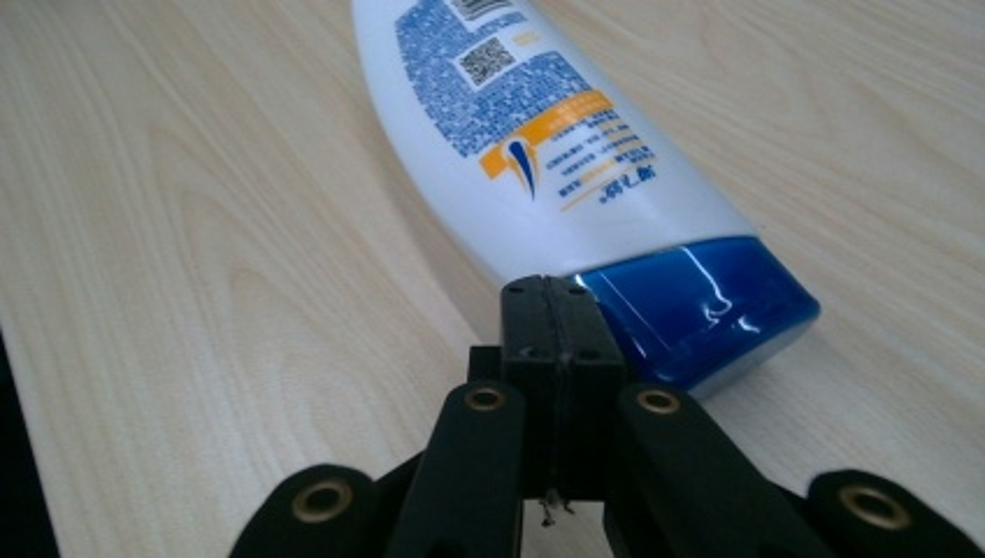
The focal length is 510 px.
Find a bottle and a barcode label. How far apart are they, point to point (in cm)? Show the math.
Bottle: at (565, 191), depth ≈ 11.9 cm
Barcode label: at (486, 61), depth ≈ 13.4 cm
Offset across the image ≈ 4.2 cm
Depth offset = 13.4 - 11.9 = 1.5 cm
Distance = sqrt(offset across the image^2 + depth offset^2) = sqrt(4.2^2 + 1.5^2) = 4.5 cm
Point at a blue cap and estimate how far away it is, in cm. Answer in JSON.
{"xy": [707, 305], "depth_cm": 10.5}
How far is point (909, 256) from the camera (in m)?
0.13
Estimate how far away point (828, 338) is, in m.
0.12
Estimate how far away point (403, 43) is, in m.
0.15
